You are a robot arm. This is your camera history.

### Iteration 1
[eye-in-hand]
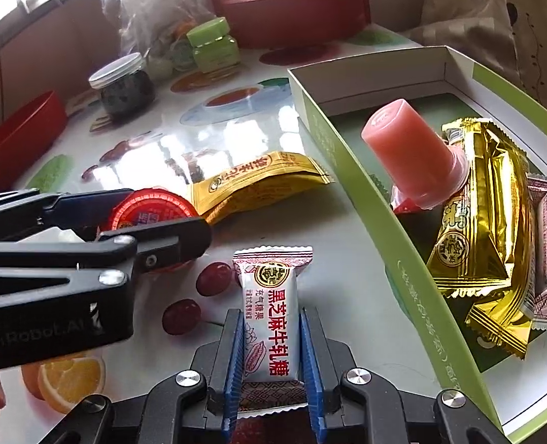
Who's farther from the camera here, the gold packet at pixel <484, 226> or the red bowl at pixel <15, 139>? the red bowl
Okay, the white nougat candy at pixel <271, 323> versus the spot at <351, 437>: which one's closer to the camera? the spot at <351, 437>
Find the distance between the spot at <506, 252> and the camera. 0.098 metres

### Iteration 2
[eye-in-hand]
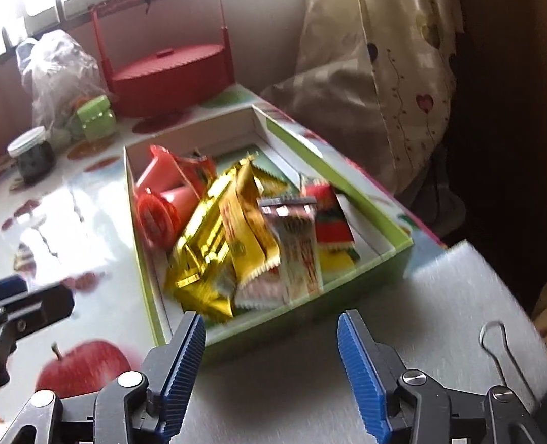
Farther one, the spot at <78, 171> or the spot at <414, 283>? the spot at <78, 171>
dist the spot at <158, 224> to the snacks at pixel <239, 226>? 0.072 metres
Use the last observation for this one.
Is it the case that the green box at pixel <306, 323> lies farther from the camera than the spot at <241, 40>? no
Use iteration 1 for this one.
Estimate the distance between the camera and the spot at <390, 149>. 0.126 metres
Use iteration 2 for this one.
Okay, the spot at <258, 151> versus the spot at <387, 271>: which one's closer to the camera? the spot at <387, 271>
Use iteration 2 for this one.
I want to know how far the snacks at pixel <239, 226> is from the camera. 0.176 metres
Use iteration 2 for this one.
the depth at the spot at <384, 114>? 0.569 metres
